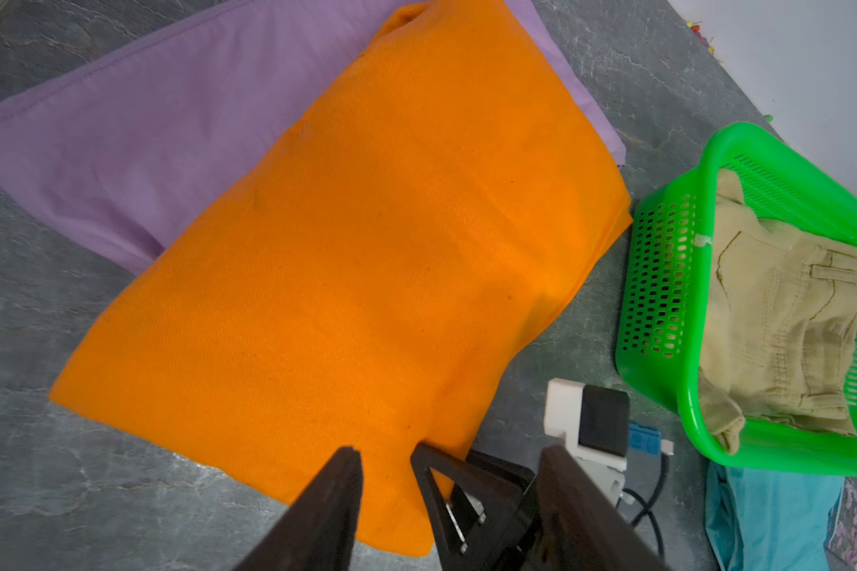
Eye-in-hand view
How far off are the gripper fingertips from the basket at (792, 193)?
Roughly 17.2 in.
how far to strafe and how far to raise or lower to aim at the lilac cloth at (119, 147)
Left by 7.7 in / up by 2.7 in.
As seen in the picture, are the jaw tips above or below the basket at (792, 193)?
Below.
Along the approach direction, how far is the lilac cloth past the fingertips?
Roughly 5.7 in.
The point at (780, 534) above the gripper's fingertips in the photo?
No.
